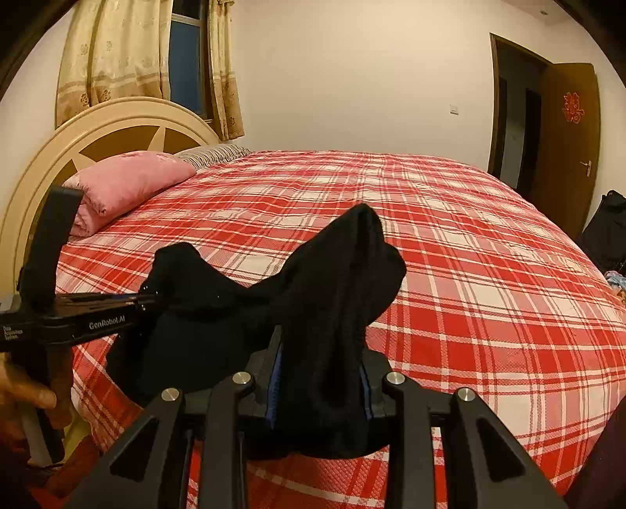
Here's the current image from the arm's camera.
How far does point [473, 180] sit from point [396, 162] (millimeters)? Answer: 387 mm
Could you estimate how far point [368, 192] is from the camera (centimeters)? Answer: 61.2 cm
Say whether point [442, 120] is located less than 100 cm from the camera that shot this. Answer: No
